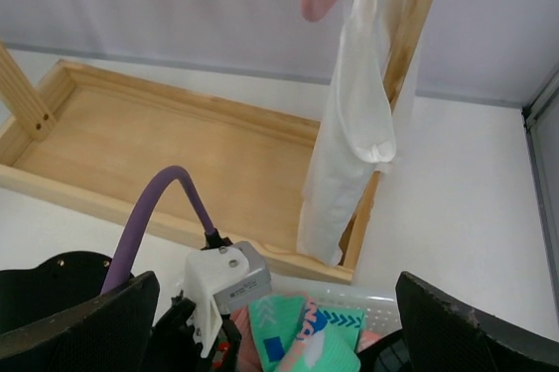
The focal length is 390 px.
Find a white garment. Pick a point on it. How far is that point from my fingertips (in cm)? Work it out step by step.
Where the fingertips would meet: at (275, 278), depth ≈ 14.9 cm
White garment: at (356, 138), depth ≈ 25.4 cm
Forward = object depth − fingertip depth = 25.4 − 14.9 = 10.5 cm
Right of the fingertips ≈ 5.1 cm
Down from the fingertips ≈ -7.7 cm
Distance = √(forward² + right² + down²) = √(10.5² + 5.1² + (-7.7)²) = 14.0 cm
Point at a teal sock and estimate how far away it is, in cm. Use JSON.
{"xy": [275, 313], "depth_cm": 36.6}
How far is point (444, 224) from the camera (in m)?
0.570
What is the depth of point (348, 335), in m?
0.398
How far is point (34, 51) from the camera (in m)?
0.754
